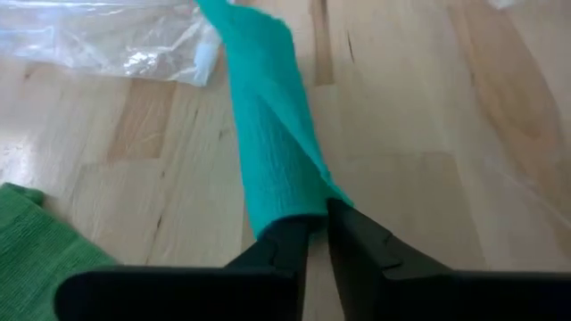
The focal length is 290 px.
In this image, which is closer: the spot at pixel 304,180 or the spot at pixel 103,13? spot at pixel 304,180
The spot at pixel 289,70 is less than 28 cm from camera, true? Yes.
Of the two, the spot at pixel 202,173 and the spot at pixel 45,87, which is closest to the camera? spot at pixel 202,173
